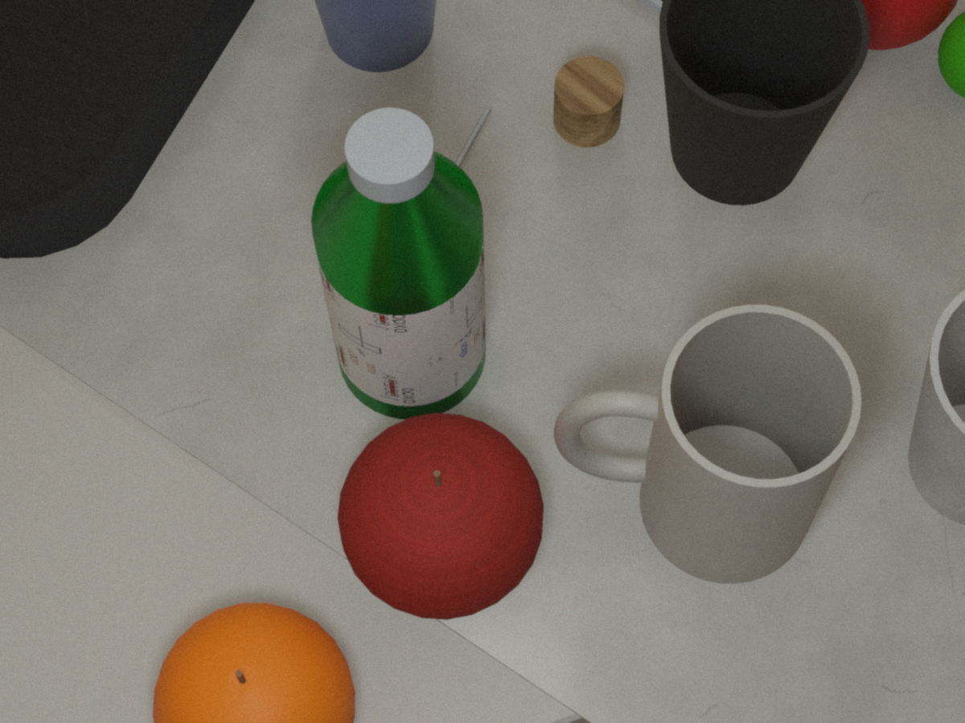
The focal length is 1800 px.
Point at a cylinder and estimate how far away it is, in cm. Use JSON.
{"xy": [588, 101], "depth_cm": 77.7}
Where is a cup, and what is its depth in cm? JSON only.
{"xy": [758, 76], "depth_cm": 79.3}
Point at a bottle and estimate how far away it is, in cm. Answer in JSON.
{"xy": [402, 268], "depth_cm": 63.3}
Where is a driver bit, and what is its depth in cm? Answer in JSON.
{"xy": [473, 136], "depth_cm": 79.8}
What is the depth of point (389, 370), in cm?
70.1
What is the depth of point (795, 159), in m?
0.750
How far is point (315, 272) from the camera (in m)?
0.775
